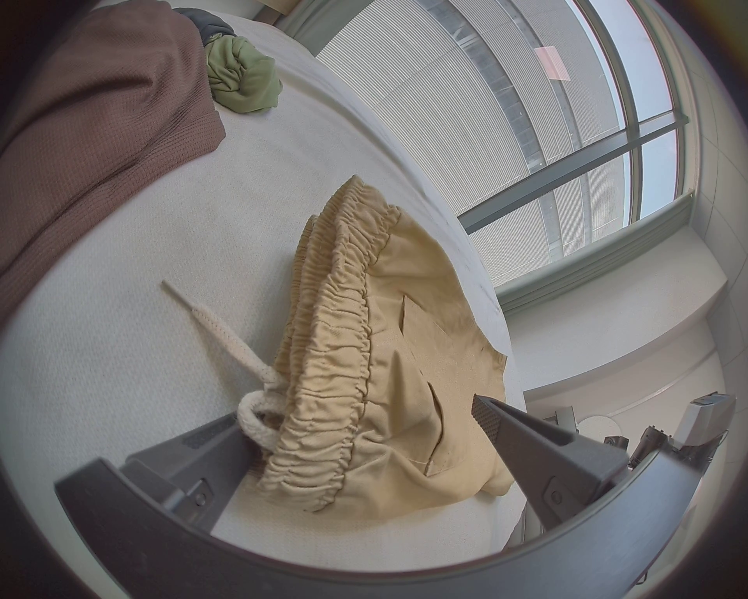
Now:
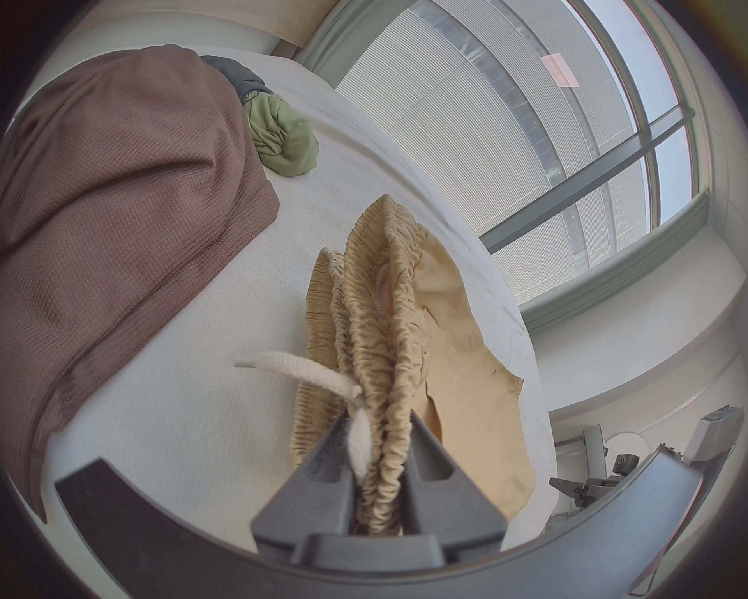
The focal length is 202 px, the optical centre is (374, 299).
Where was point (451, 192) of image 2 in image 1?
[429, 170]
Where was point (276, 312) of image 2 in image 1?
[194, 244]
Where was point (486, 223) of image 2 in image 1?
[463, 205]
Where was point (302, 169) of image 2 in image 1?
[258, 106]
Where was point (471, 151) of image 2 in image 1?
[452, 129]
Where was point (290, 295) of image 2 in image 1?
[216, 226]
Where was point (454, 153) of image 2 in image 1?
[434, 130]
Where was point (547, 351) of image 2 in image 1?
[520, 333]
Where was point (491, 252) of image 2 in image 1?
[467, 233]
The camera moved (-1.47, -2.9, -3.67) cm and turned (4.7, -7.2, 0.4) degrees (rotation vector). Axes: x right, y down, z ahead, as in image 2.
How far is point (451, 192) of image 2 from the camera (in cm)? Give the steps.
Match in image 1: (429, 170)
Lens distortion: too large to triangulate
Estimated depth ~ 113.5 cm
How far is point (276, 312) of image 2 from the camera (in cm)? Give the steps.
Match in image 1: (194, 244)
Lens distortion: too large to triangulate
Estimated depth ~ 12.9 cm
